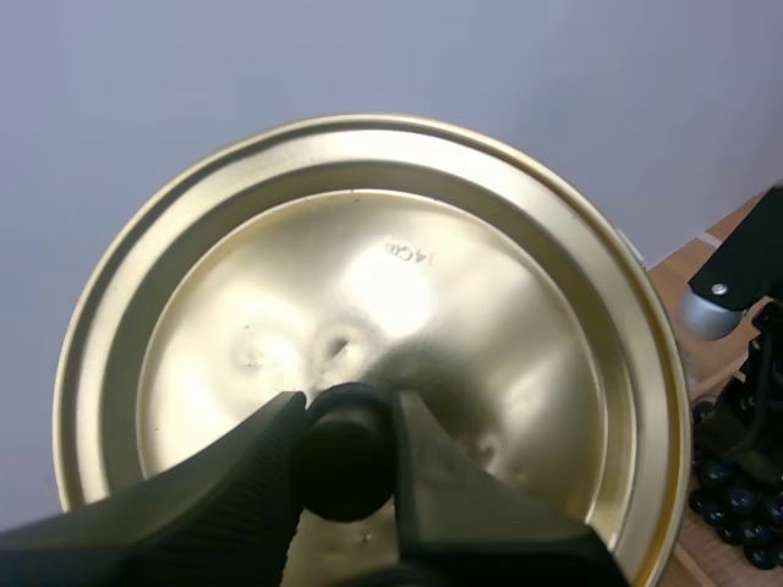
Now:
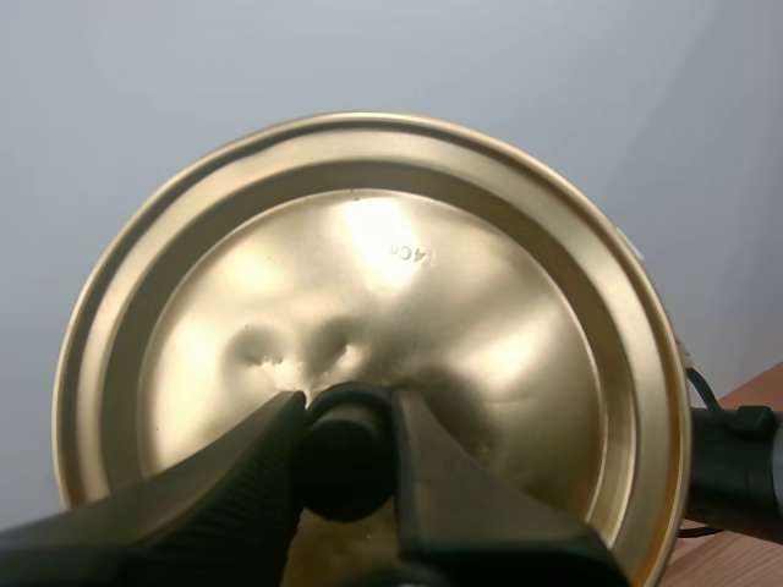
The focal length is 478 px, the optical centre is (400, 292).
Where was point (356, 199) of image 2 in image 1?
moved
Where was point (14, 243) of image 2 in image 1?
out of view
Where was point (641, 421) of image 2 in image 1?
moved
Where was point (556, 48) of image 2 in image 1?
out of view
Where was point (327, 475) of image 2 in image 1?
moved
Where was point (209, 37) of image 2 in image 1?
out of view
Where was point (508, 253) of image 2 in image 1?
moved
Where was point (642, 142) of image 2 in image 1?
out of view
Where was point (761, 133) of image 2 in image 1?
out of view
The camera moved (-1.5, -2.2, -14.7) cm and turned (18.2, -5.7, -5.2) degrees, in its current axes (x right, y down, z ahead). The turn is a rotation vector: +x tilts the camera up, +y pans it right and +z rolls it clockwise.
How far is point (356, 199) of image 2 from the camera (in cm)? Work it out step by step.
Same point in image 1: it moved, so can't triangulate
Estimated depth ~ 14.1 cm
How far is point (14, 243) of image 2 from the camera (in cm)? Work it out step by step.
Same point in image 1: out of view, so can't triangulate
Estimated depth ~ 37.5 cm
